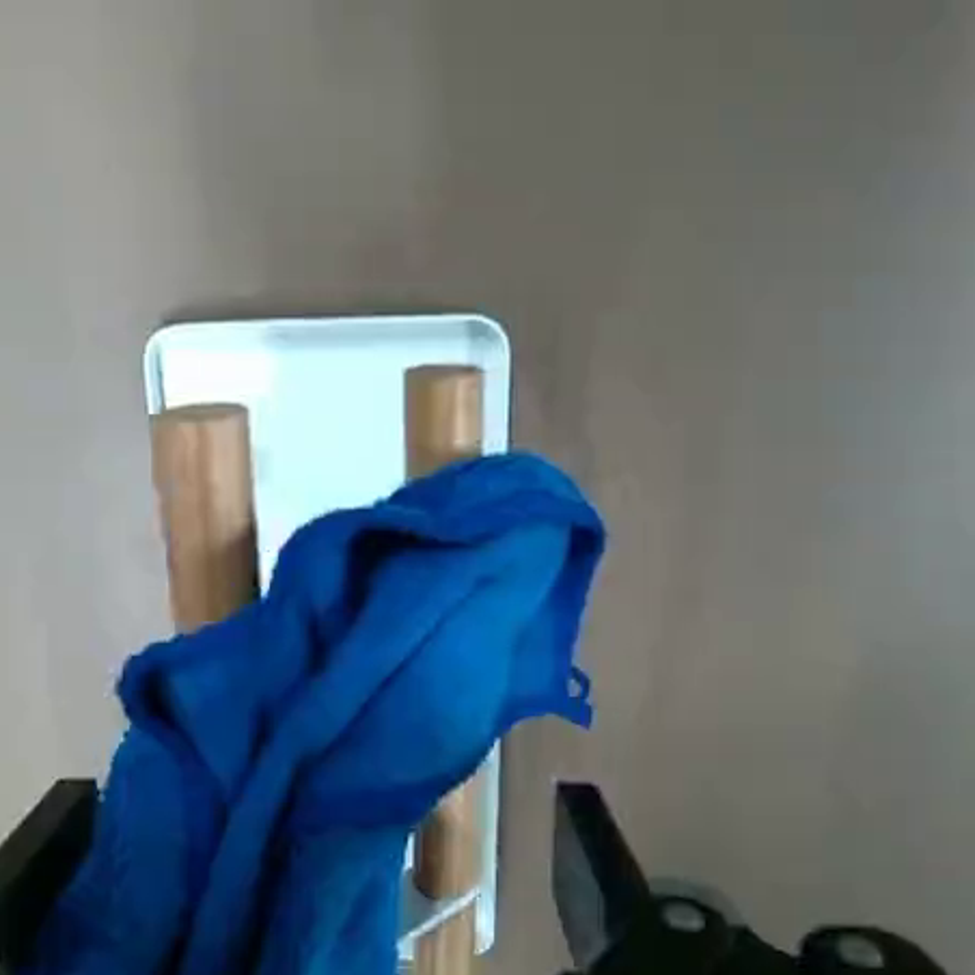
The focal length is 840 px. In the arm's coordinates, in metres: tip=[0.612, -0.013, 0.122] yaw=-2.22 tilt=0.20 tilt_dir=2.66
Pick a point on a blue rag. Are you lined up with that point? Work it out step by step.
Blue rag: pixel (303, 728)
Going straight down, the gripper lands at: (332, 801)
Offset right in the image: about -0.003 m
Offset up in the image: about 0.032 m
Image right, in the arm's axes = (cos(yaw), sin(yaw)) = (cos(-2.22), sin(-2.22)) = (-0.605, -0.797)
Image up, in the arm's axes = (-sin(yaw), cos(yaw)) = (0.797, -0.605)
Move = offset right * image right + offset up * image up = -0.003 * (-0.605, -0.797) + 0.032 * (0.797, -0.605) = (0.027, -0.017) m
Target = tip + move = (0.612, -0.013) + (0.027, -0.017) = (0.639, -0.030) m
Distance to move = sqrt(0.027^2 + (-0.017)^2) = 0.032 m
Lined up (within 0.02 m)? 0.032 >= 0.02, so no
